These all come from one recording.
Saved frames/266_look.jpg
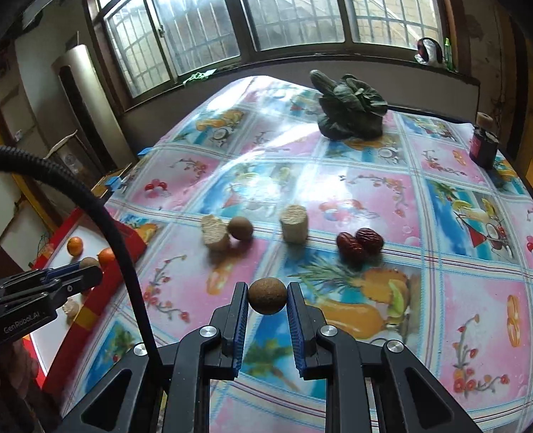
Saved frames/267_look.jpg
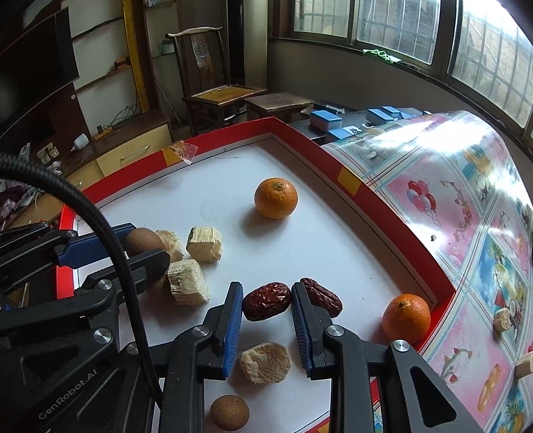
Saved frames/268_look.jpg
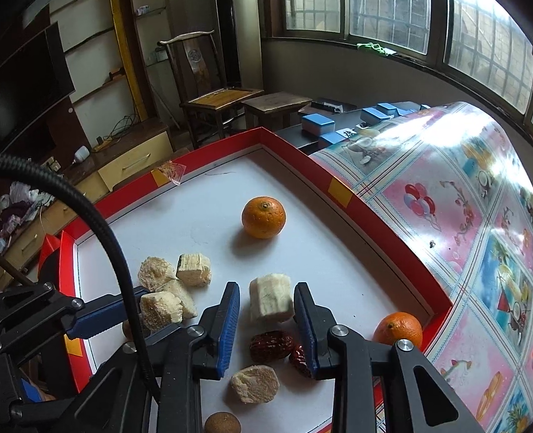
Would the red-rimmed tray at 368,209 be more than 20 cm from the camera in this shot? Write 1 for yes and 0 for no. 0
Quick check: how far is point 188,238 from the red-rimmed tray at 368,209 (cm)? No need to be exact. 15 cm
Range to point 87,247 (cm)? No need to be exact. 18 cm
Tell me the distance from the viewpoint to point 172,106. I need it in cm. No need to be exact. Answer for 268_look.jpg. 156 cm
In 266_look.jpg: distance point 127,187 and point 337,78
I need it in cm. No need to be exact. 112 cm
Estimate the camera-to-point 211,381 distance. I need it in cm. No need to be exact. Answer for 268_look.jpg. 11 cm
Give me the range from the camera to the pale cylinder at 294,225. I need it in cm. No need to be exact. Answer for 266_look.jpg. 19 cm
